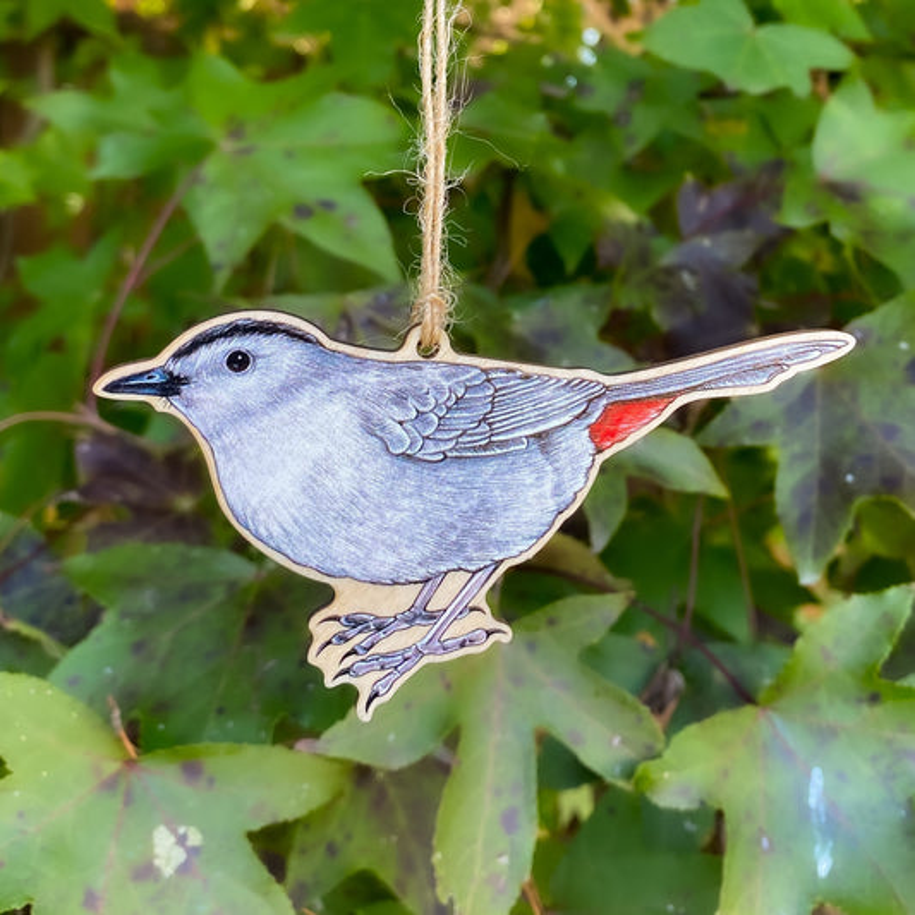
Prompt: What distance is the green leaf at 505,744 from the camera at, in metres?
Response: 0.237 metres

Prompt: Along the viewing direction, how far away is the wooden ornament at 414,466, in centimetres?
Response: 20.9 centimetres

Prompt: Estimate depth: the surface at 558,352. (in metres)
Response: 0.270 metres

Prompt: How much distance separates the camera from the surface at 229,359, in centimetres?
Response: 20.6 centimetres

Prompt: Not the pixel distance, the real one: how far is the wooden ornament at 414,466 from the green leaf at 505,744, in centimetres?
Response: 5.4 centimetres

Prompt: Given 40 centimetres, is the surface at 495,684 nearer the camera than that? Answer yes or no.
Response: yes

